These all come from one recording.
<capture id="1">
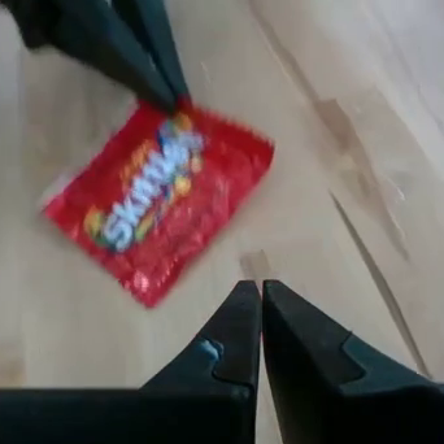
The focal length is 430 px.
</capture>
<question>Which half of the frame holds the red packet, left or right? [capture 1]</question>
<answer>Left</answer>
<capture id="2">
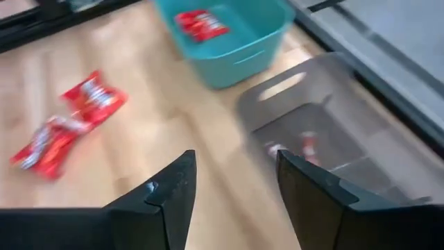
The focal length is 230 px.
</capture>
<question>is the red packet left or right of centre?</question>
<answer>Left</answer>
